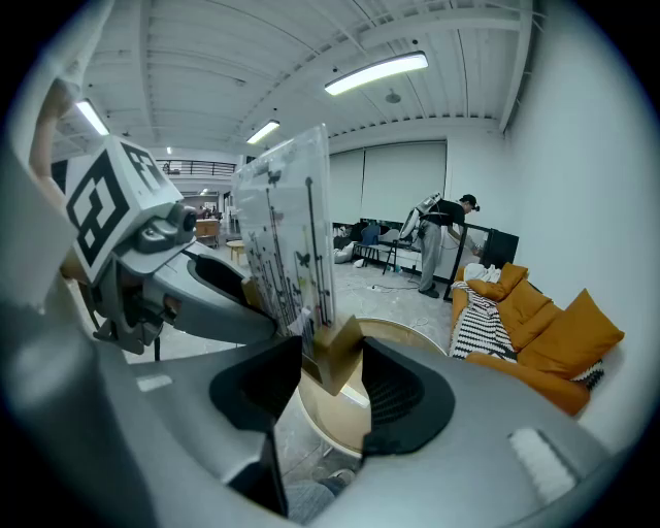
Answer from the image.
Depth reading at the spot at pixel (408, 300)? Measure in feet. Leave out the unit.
5.8
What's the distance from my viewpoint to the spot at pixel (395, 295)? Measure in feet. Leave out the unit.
6.2
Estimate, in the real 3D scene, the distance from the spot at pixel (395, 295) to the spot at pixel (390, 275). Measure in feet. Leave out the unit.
2.4
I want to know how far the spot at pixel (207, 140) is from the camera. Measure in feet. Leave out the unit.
9.0
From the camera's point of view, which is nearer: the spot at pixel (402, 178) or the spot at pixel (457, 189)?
spot at pixel (457, 189)
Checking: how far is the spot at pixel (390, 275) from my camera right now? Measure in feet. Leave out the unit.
8.4
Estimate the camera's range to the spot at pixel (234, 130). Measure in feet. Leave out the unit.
8.3
